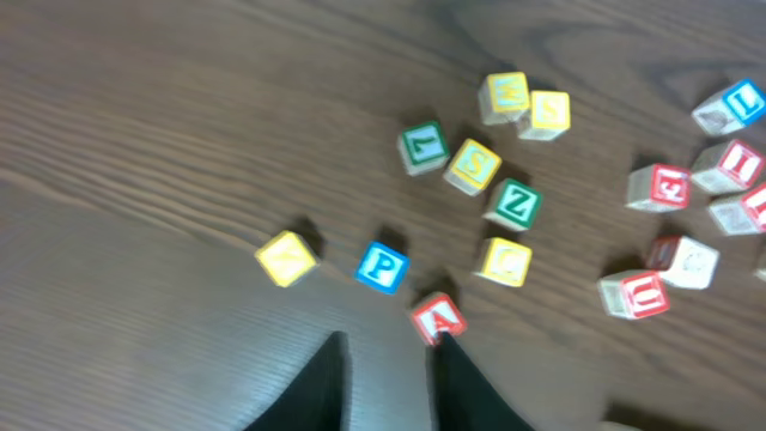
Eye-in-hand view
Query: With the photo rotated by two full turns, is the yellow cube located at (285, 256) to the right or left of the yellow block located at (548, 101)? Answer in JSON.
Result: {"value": "left"}
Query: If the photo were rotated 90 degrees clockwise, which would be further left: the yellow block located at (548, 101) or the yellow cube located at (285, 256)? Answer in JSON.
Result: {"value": "the yellow cube"}
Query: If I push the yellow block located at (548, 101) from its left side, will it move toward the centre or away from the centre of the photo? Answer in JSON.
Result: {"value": "away from the centre"}
